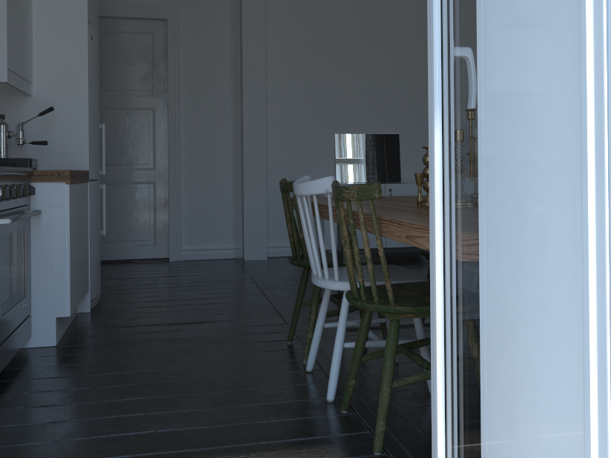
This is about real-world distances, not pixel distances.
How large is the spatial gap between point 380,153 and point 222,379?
14.3 ft

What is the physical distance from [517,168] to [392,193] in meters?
9.07

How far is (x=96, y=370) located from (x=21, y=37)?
194cm

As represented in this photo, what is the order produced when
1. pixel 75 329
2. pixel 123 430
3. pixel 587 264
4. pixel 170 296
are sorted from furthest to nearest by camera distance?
pixel 170 296 → pixel 75 329 → pixel 123 430 → pixel 587 264

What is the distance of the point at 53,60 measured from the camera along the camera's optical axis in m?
3.94

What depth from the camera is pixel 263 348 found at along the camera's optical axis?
3240mm

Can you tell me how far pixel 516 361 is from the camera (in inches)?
544

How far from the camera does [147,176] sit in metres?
6.36

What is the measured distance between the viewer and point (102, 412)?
7.96ft

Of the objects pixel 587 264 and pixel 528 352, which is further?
pixel 528 352

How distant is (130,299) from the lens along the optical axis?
4.53m

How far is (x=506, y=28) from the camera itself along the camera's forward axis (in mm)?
13821

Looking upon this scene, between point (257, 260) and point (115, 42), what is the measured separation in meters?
2.51

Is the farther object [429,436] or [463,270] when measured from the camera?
[463,270]

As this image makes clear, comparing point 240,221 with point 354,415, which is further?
point 240,221

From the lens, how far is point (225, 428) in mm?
2262

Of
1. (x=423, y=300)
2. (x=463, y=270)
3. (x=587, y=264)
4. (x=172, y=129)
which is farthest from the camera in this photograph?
(x=463, y=270)

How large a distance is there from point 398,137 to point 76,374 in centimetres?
464

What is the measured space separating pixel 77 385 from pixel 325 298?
1069mm

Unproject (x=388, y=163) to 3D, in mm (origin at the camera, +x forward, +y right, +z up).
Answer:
(6751, 861, 684)

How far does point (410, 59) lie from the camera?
6742 millimetres

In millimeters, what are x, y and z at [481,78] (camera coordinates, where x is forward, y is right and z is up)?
(13676, 3768, 3221)

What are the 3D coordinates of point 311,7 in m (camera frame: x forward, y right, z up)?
(6.48, 0.06, 2.26)
